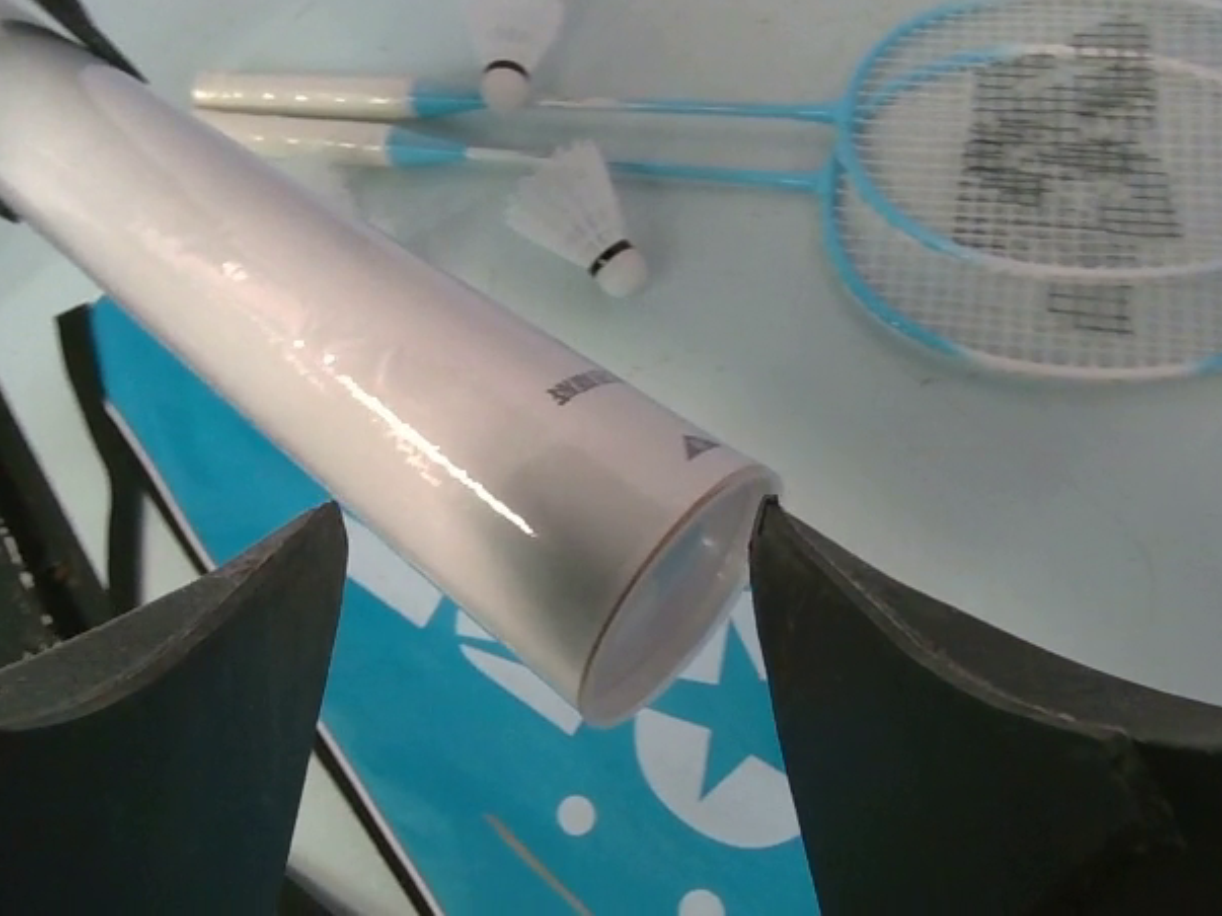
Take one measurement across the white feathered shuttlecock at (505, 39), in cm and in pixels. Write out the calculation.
True size ≈ 4.8 cm
Edges: (473, 39), (554, 39)
Size in pixels = 554 - 473 = 81 px
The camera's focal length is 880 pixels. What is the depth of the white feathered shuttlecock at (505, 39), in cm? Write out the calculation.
Depth = focal length * true size / size in pixels = 880 * 4.8 / 81 = 52.1 cm
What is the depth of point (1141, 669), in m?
0.356
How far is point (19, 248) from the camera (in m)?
0.598
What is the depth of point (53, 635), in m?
0.476
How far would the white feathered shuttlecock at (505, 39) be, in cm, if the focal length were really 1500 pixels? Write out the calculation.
Depth = focal length * true size / size in pixels = 1500 * 4.8 / 81 = 88.9 cm
